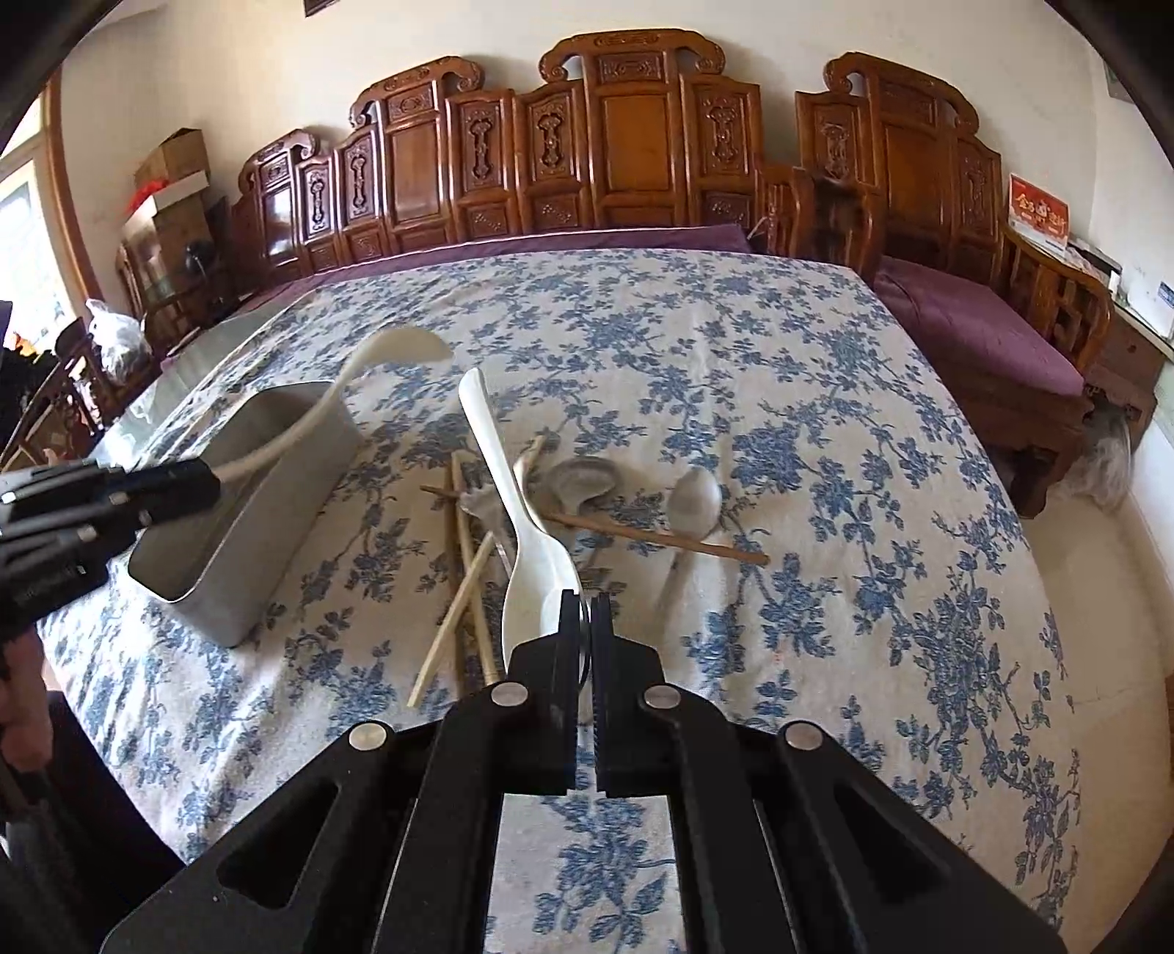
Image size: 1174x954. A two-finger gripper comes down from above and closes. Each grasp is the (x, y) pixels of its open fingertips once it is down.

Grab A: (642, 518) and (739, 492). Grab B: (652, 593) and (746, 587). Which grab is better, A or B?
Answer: A

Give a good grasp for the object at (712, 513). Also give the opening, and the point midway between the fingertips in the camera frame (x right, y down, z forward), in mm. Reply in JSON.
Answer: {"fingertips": [[652, 507], [733, 504]], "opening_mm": 47, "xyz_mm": [61, 6, 249]}

